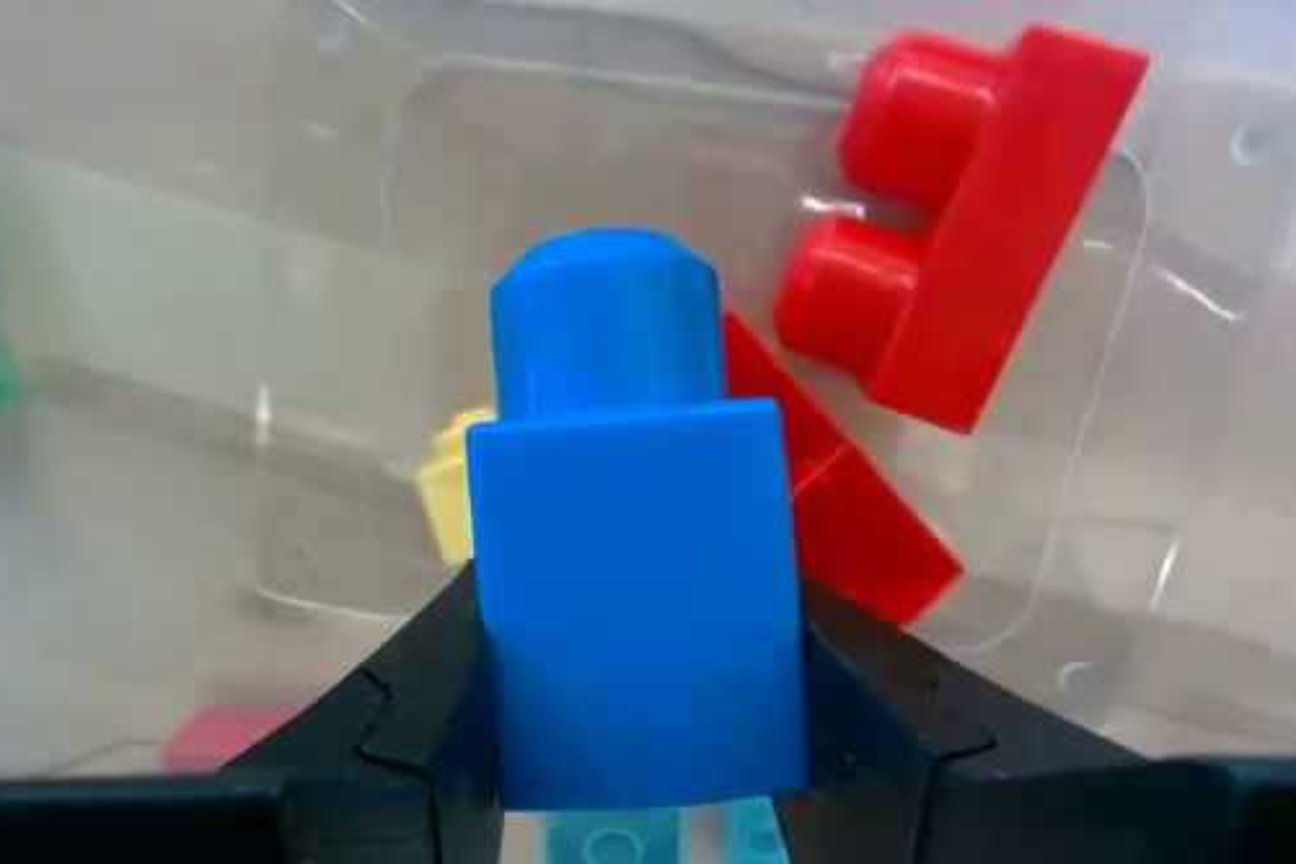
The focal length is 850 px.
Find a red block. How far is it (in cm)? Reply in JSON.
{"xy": [984, 128], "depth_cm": 13.5}
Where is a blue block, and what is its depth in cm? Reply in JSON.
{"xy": [614, 852], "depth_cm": 19.2}
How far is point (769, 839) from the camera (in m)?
0.187
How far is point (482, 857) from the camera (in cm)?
8.0
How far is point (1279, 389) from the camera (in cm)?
17.0
